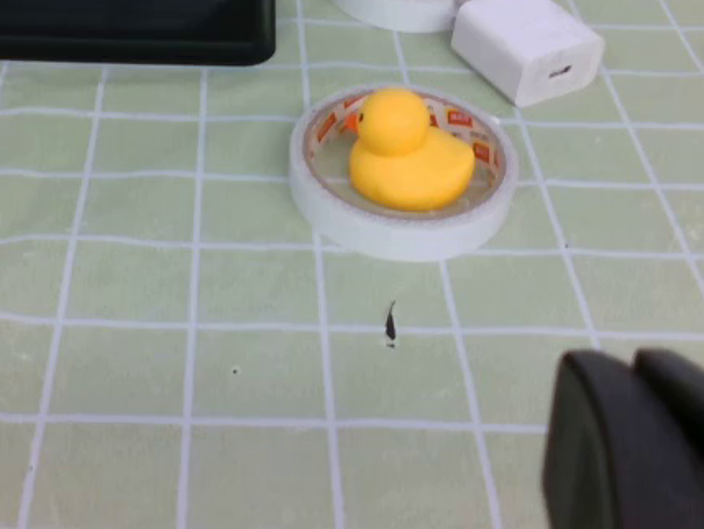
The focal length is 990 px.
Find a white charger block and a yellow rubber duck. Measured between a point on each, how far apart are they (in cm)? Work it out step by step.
White charger block: at (530, 48), depth ~ 45.5 cm
Yellow rubber duck: at (409, 166), depth ~ 40.6 cm
Gap in the image plane ~ 8.3 cm
Depth gap = 45.5 - 40.6 = 4.9 cm
Distance = sqrt(gap in the image plane**2 + depth gap**2) = sqrt(8.3**2 + 4.9**2) = 9.6 cm
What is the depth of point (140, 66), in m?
0.489
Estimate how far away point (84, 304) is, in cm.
37.5
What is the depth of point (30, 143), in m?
0.445
